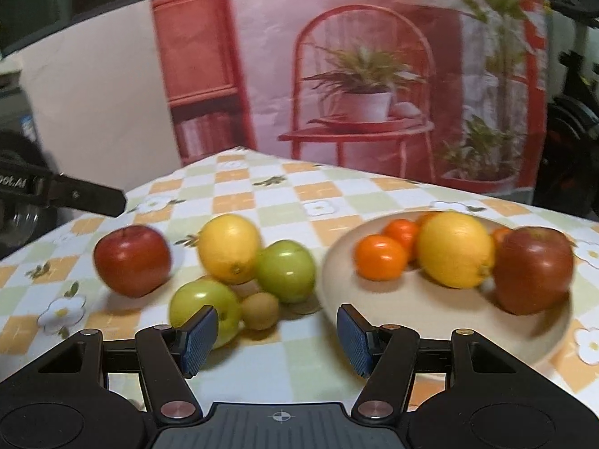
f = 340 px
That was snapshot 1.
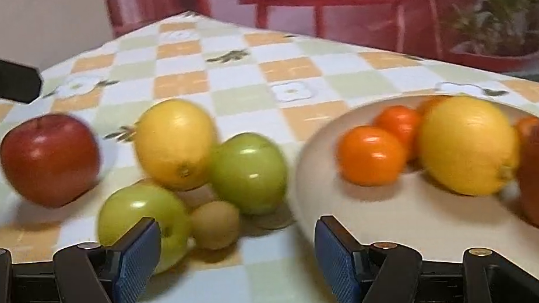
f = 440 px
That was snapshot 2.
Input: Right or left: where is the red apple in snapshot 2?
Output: left
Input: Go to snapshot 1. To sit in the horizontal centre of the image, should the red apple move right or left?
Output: right
